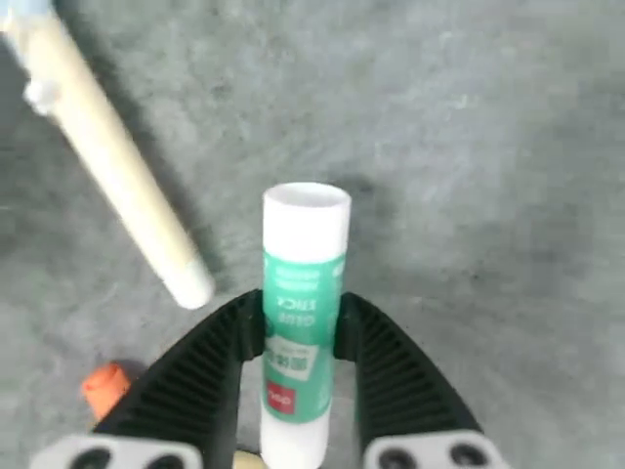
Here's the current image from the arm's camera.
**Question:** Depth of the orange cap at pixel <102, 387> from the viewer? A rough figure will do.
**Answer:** 138 mm

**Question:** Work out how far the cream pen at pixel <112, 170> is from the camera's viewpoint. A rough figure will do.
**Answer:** 107 mm

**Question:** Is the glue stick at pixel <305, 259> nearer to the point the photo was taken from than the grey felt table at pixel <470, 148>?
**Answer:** yes

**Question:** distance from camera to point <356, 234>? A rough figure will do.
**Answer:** 135 mm

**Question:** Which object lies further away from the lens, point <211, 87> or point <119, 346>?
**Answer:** point <119, 346>

